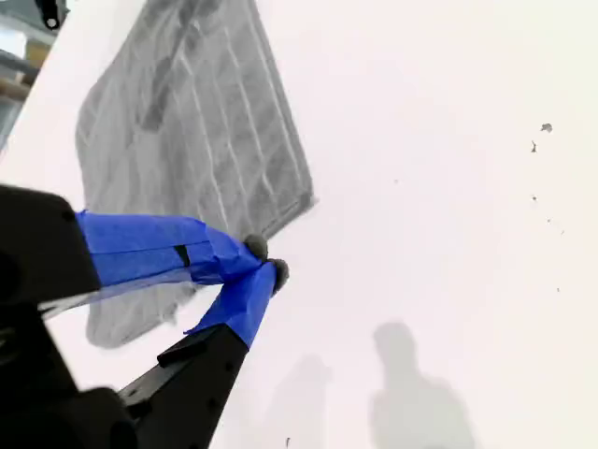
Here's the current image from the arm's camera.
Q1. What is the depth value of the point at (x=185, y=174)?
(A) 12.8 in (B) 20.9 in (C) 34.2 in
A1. A

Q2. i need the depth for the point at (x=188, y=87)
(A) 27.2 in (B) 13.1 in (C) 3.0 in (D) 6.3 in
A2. B

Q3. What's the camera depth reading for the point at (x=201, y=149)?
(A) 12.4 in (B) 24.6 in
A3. A

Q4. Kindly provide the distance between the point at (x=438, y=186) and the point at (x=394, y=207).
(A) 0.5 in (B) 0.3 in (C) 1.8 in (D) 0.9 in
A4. D

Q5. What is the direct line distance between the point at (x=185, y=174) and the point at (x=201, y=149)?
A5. 1.0 in

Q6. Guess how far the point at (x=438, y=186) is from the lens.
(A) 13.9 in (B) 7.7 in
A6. B

